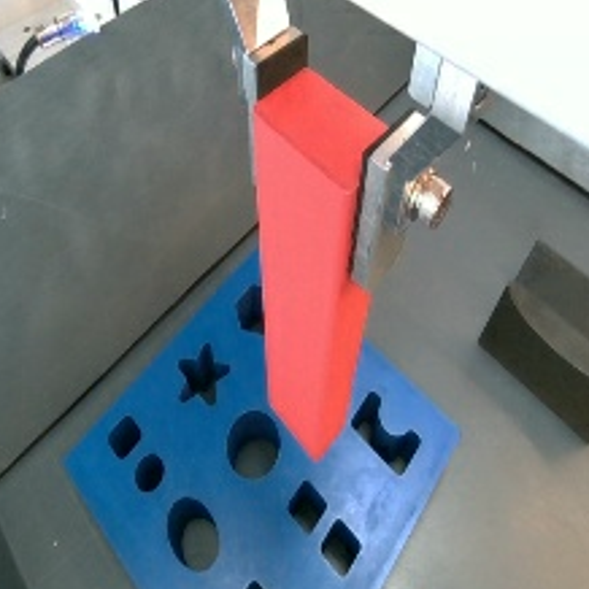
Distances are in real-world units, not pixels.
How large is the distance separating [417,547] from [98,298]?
335 millimetres

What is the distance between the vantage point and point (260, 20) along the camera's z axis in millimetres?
130

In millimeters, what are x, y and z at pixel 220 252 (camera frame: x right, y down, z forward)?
(-83, -35, 475)

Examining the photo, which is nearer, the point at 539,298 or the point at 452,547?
the point at 452,547

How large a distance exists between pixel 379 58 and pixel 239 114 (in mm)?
227

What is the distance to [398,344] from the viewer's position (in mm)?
434

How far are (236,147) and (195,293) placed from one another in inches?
5.16

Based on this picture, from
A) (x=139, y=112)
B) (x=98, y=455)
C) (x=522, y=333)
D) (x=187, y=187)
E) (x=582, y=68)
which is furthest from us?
(x=187, y=187)

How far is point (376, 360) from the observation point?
0.370 meters

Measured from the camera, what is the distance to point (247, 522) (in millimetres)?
313

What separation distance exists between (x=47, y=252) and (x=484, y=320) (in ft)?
1.421

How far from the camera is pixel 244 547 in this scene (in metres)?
0.306

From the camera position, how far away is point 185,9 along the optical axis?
1.399ft

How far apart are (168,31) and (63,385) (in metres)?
0.278

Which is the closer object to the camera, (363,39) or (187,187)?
(187,187)

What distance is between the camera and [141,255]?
427mm

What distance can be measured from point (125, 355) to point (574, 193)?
54.8 centimetres

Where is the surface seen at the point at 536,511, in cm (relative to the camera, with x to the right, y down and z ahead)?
(20.9, 14.1, 36.1)

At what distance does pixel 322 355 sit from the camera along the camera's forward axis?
0.165 meters

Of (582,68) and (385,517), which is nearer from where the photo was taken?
(582,68)

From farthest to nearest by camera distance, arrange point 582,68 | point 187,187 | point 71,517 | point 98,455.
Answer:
point 187,187
point 71,517
point 98,455
point 582,68

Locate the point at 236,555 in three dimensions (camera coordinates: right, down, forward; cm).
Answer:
(-4.2, 14.1, 30.4)

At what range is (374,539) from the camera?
307 millimetres
